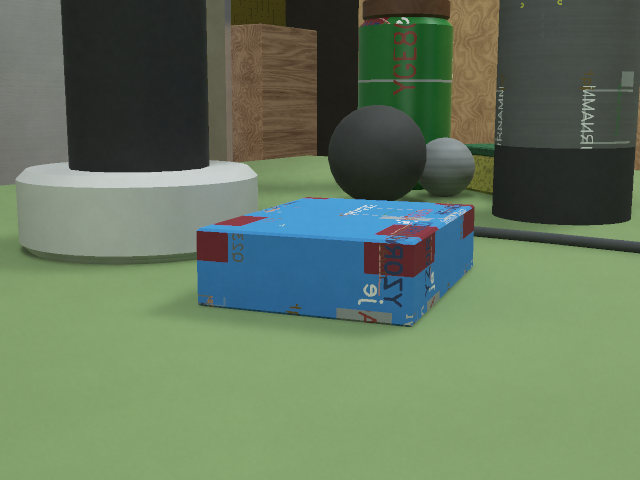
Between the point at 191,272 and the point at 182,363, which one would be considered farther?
the point at 191,272

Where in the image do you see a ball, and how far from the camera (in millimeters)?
[447, 167], 535 millimeters

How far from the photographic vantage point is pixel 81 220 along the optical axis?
1.055 ft

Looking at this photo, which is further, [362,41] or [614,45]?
[362,41]

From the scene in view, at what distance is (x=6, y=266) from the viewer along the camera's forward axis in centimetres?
32.3

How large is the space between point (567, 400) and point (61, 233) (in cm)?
21.7

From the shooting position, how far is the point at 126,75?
33.3 centimetres

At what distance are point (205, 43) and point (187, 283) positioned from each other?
12.2 cm

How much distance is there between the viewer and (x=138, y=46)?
0.332m

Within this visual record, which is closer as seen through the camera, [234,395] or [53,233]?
[234,395]

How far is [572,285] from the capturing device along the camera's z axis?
291 millimetres

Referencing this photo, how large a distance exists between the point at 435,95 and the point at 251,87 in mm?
2390

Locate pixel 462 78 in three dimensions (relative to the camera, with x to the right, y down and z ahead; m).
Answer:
(0.173, -0.196, 0.999)

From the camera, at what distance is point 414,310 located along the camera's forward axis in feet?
0.777

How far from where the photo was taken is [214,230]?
0.255m

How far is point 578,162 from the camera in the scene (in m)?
0.426

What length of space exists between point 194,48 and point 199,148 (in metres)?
0.042

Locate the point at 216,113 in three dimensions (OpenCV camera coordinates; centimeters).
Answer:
(-37.4, -45.8, 297.6)
